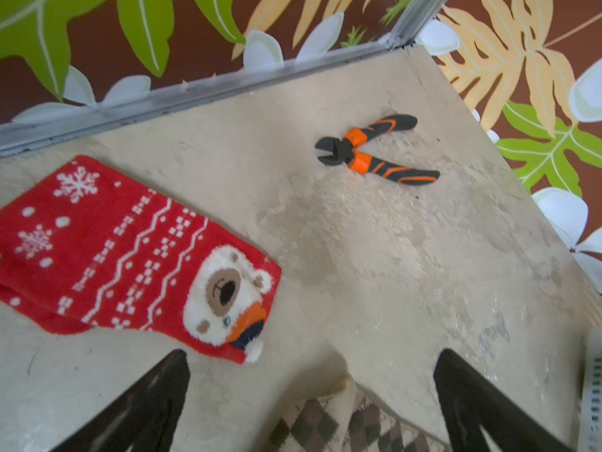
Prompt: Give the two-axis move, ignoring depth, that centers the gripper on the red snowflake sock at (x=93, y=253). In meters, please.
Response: left by 0.124 and up by 0.009

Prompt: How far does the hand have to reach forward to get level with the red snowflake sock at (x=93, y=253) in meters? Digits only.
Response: 0.057

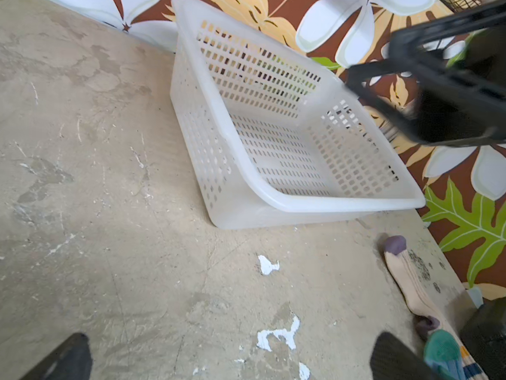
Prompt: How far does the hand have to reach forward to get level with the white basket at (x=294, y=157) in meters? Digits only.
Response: 0.377

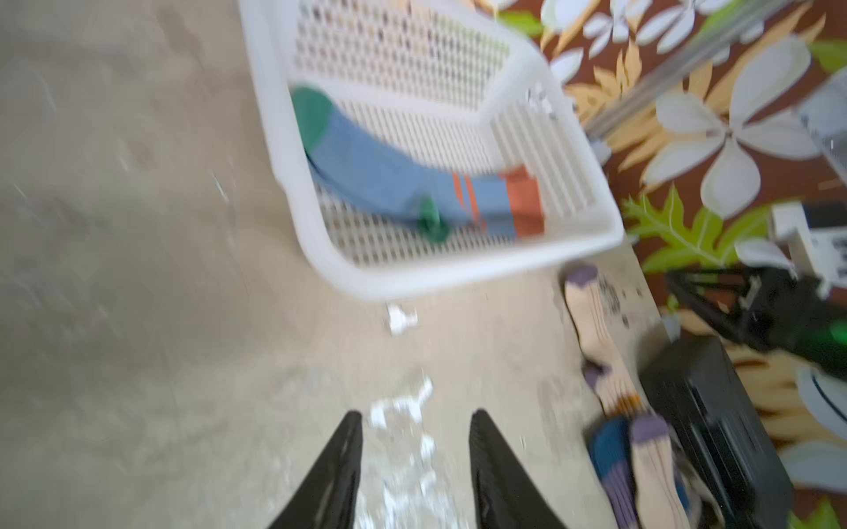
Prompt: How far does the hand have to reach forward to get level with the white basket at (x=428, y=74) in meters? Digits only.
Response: 0.336

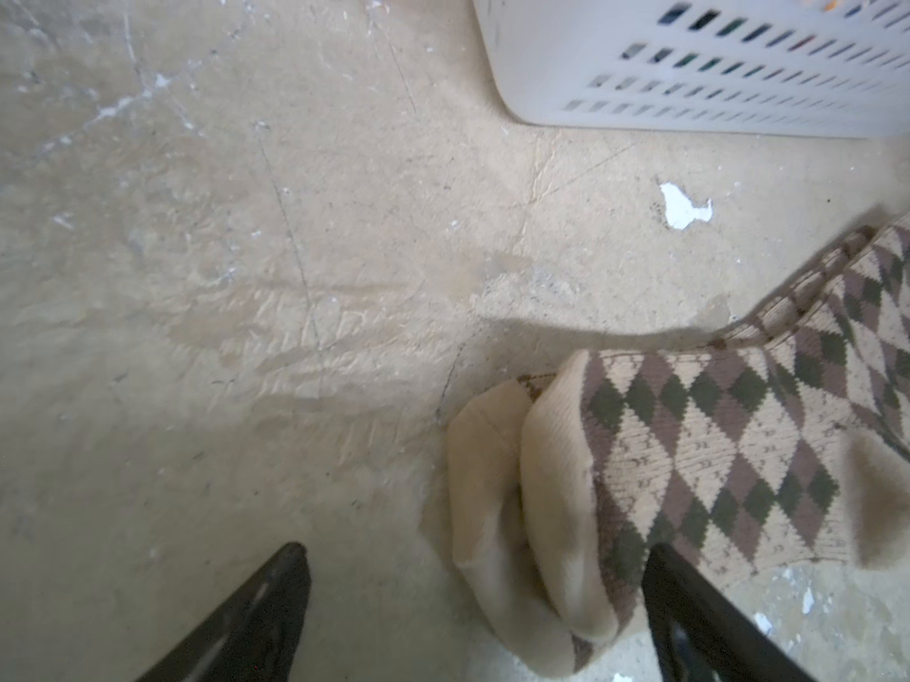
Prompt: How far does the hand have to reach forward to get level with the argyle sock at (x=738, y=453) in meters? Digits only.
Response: 0.047

